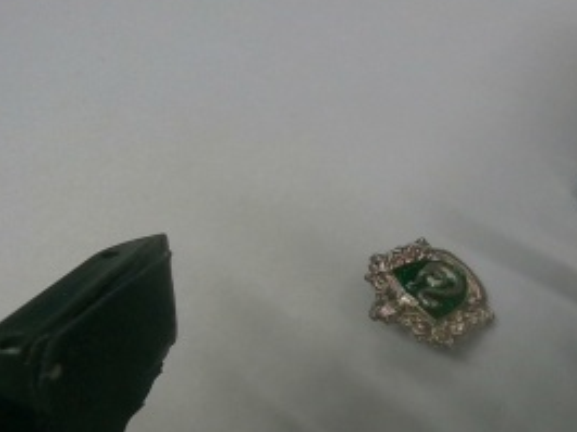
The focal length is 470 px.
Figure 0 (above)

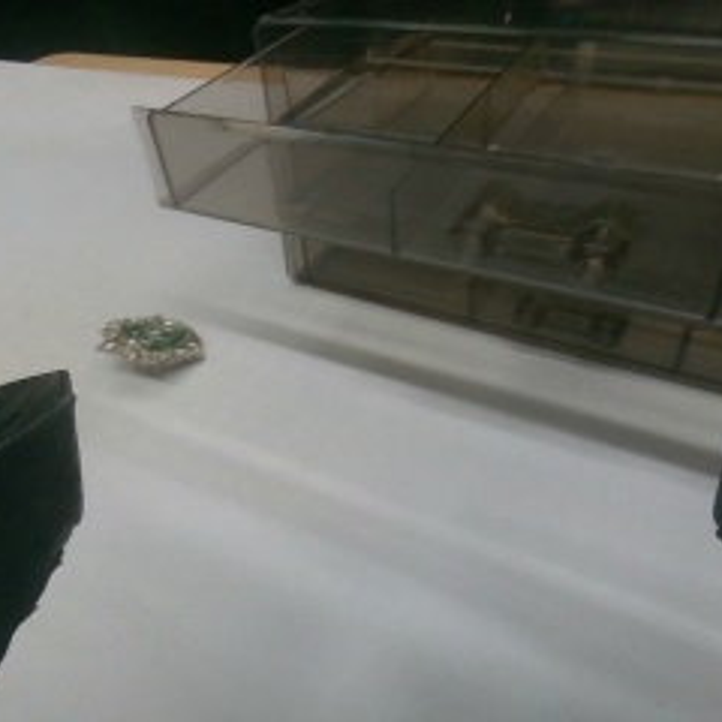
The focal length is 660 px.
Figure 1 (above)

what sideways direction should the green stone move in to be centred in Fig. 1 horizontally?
right

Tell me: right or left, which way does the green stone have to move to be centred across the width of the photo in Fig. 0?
left

